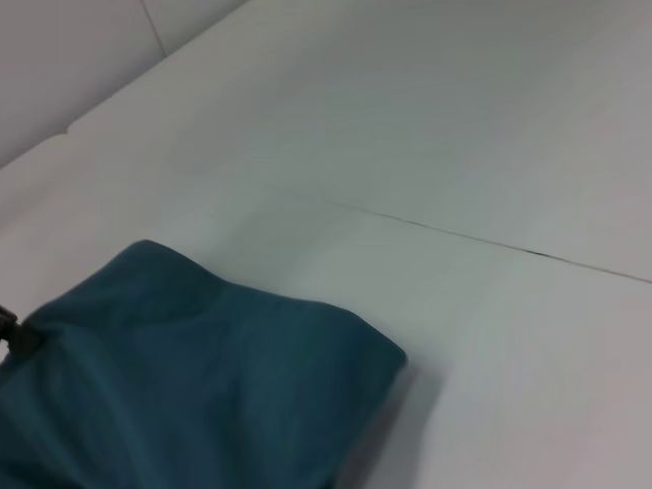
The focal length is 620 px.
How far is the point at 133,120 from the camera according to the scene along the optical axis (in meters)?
0.863

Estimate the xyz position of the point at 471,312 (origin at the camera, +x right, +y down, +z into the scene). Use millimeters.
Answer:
(107, 50, 457)

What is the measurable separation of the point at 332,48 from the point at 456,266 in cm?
48.6

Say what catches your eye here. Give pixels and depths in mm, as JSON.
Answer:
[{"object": "shirt", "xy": [193, 389], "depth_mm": 429}]

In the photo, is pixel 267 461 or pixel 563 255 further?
pixel 563 255

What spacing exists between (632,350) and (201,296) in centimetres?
31.5

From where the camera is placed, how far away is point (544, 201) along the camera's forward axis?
52.5 centimetres

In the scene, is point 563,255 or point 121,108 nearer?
point 563,255

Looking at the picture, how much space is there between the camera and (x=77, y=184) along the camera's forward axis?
76.3 cm

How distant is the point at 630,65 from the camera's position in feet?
2.116

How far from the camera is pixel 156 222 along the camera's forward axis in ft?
2.156

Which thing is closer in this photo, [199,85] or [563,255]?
[563,255]

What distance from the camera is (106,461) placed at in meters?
0.405

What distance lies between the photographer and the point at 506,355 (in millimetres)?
422

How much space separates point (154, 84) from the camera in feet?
3.090

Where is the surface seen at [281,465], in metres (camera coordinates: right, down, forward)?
(-0.027, 0.133, 0.373)

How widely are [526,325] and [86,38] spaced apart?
71.6 centimetres

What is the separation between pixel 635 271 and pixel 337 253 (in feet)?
0.764
